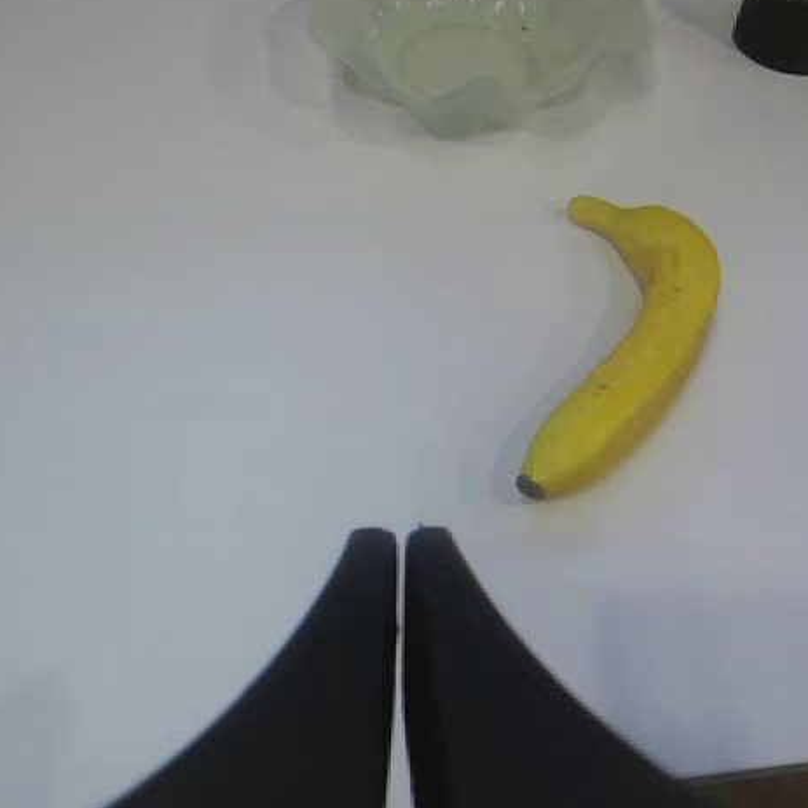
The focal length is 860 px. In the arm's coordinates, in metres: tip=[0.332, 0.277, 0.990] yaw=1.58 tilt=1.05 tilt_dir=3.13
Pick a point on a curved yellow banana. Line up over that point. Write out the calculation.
Curved yellow banana: at (623, 397)
Where the gripper would land: below the image
Error right in the image ≈ 0.106 m
Error up in the image ≈ 0.172 m
Image right, in the arm's axes = (cos(yaw), sin(yaw)) = (cos(1.58), sin(1.58)) = (-0.009, 1.000)
Image up, in the arm's axes = (-sin(yaw), cos(yaw)) = (-1.000, -0.009)
Move = error right * image right + error up * image up = 0.106 * (-0.009, 1.000) + 0.172 * (-1.000, -0.009) = (-0.173, 0.104) m
New position = tip + move = (0.332, 0.277) + (-0.173, 0.104) = (0.159, 0.381) m
Distance to move = sqrt((-0.173)^2 + 0.104^2) = 0.202 m
Lined up already (within 0.02 m)? 0.202 >= 0.02, so no
